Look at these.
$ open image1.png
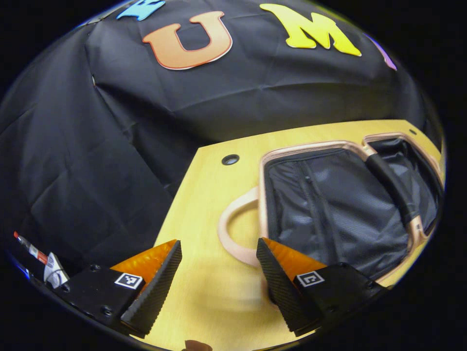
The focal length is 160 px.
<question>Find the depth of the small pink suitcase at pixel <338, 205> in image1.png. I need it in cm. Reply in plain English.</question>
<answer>The range from the camera to the small pink suitcase at pixel <338, 205> in image1.png is 18.4 centimeters.</answer>
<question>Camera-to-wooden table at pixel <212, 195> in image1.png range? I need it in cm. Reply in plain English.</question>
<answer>In camera coordinates, the wooden table at pixel <212, 195> in image1.png has a depth of 31.6 centimeters.</answer>
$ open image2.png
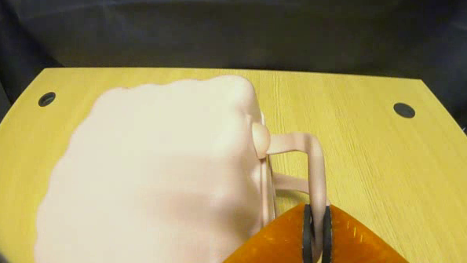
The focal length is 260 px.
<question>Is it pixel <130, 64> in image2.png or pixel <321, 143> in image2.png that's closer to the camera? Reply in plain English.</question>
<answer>The nearer to the camera, of pixel <130, 64> in image2.png and pixel <321, 143> in image2.png, is pixel <321, 143> in image2.png.</answer>
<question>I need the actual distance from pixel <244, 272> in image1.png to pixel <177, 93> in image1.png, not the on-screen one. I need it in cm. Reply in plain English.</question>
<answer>Between pixel <244, 272> in image1.png and pixel <177, 93> in image1.png, the distance is 54.6 centimeters.</answer>
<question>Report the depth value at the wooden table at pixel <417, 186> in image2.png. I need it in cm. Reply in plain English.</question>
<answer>The picture puts the wooden table at pixel <417, 186> in image2.png at a depth of 31.8 centimeters.</answer>
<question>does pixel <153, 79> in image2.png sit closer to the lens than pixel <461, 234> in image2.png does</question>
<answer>No</answer>
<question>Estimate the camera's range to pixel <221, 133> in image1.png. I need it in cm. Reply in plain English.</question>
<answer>The range from the camera to pixel <221, 133> in image1.png is 51.6 centimeters.</answer>
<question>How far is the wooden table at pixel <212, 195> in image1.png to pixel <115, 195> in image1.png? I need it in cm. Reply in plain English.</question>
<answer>The distance of the wooden table at pixel <212, 195> in image1.png from pixel <115, 195> in image1.png is about 34.8 centimeters.</answer>
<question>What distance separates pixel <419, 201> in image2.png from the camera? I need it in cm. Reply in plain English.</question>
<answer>The scene depth at pixel <419, 201> in image2.png is 29.9 centimeters.</answer>
